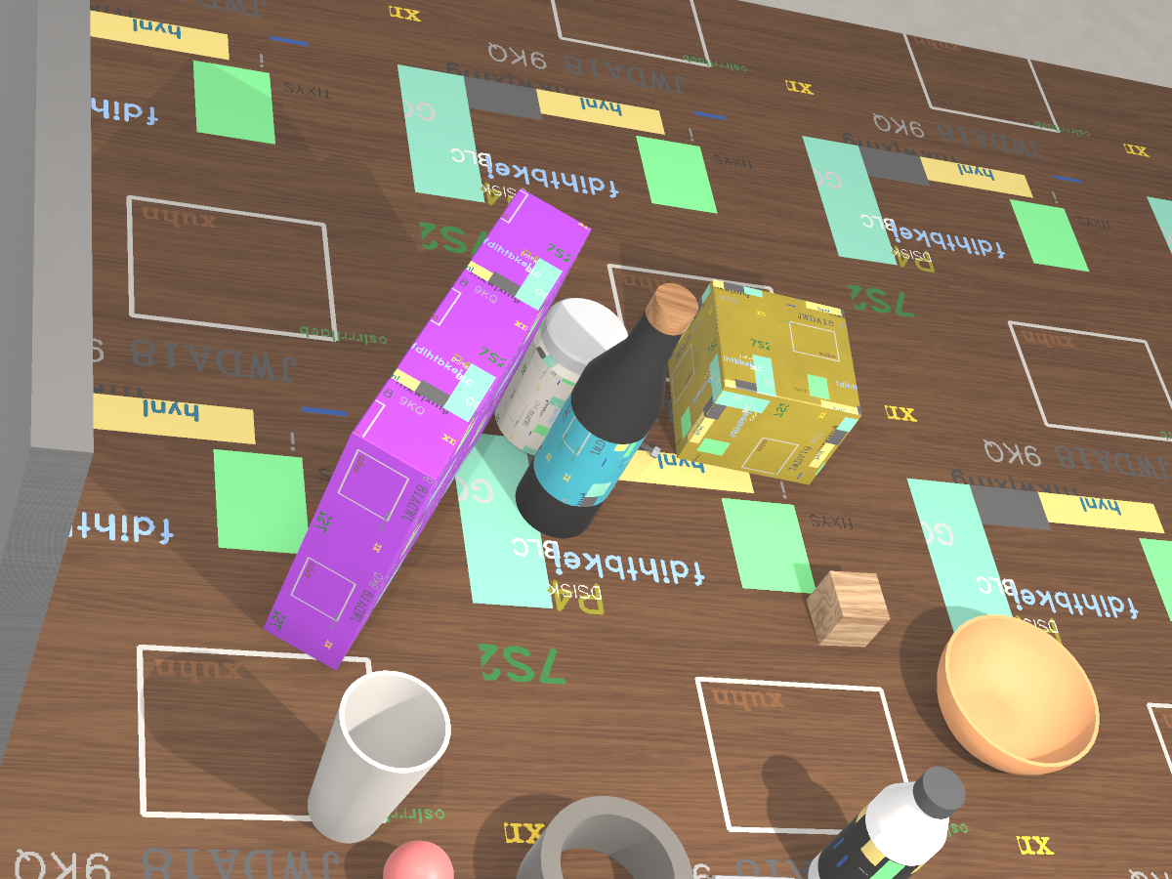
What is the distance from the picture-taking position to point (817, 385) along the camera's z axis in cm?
147.9

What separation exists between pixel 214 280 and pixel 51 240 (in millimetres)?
766

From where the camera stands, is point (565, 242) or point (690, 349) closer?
point (565, 242)

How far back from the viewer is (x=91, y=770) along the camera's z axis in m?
1.178

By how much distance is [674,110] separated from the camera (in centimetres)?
177.0

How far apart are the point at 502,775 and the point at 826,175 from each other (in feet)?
2.439

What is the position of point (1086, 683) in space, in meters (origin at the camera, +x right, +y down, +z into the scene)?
(0.370, 0.180, 1.451)

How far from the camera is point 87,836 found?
1.151 metres

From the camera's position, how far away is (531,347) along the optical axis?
140.1 cm

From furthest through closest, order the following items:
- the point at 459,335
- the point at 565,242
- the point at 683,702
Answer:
the point at 683,702 > the point at 565,242 > the point at 459,335

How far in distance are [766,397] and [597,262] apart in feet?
0.753

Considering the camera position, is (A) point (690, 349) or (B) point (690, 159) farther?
(B) point (690, 159)

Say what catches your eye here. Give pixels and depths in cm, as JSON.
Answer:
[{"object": "box", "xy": [763, 384], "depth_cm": 145.8}, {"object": "cup", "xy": [387, 735], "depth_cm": 120.1}]

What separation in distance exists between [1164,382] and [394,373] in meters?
0.897

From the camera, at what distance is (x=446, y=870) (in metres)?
1.179

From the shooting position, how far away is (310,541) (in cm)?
120.4

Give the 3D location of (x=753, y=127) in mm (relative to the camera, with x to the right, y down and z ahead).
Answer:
(153, -286, 1798)

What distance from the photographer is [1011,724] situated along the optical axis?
4.801 ft
